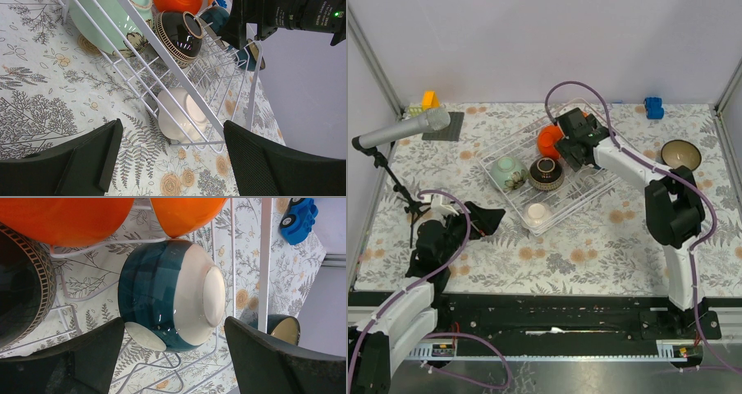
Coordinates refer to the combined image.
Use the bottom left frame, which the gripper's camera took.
> how far is the teal bowl seen at [159, 288] in front of gripper along the direction its pointing
Report lengths in centimeters. Return JSON.
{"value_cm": 0.5}
> left or right for the teal bowl seen at [159, 288]
Return JSON.
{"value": "left"}
